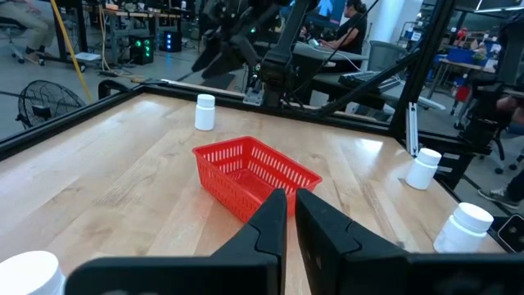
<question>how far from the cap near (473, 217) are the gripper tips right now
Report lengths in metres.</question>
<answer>0.312 metres.</answer>
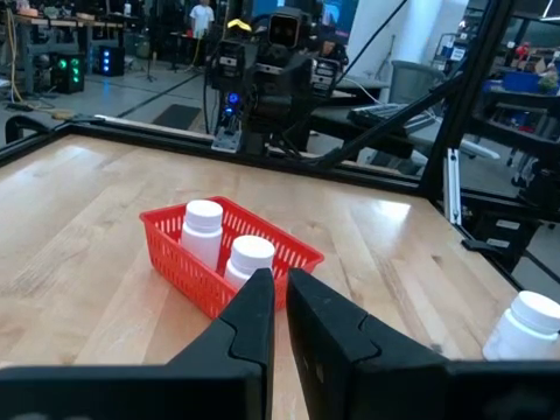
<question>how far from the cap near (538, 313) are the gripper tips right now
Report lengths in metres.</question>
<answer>0.313 metres.</answer>
